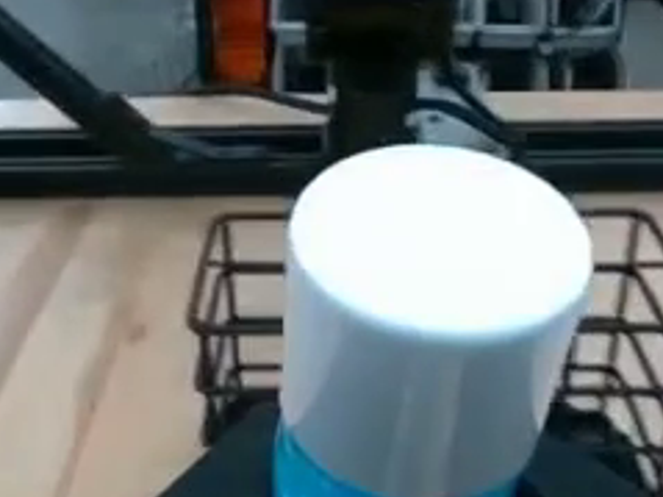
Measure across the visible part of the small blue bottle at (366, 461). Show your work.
Actual size ≈ 2.1 cm
Edge pixels: (275, 456), (518, 471)
Size in pixels = √((518 - 275)² + (471 - 456)²) = 243 px
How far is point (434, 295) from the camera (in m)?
0.061
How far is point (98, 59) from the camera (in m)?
3.268
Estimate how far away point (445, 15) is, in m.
0.496
